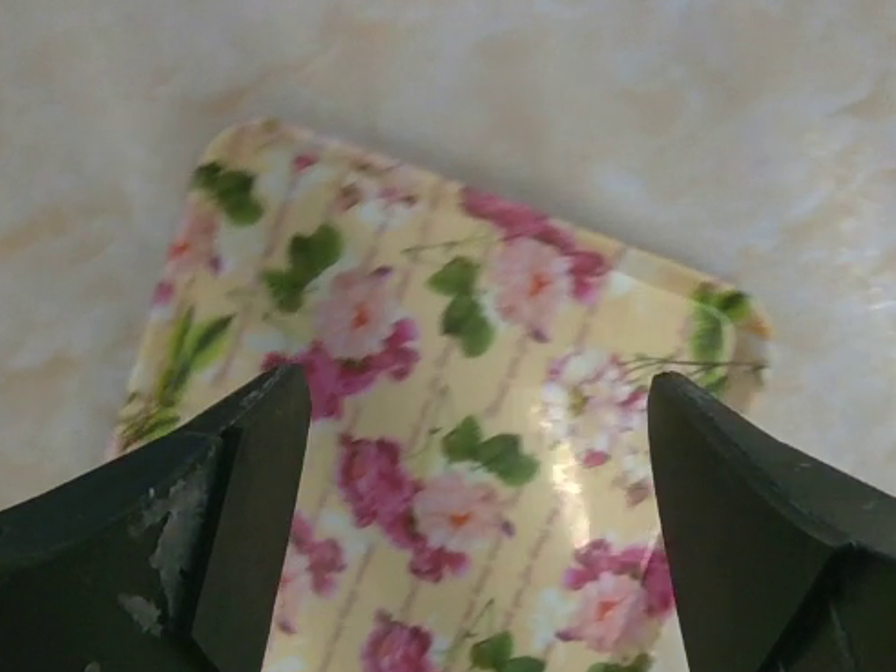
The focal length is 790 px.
### Give me the range from the camera to the floral tray @ x=477, y=325. Give it in inches.
11.4

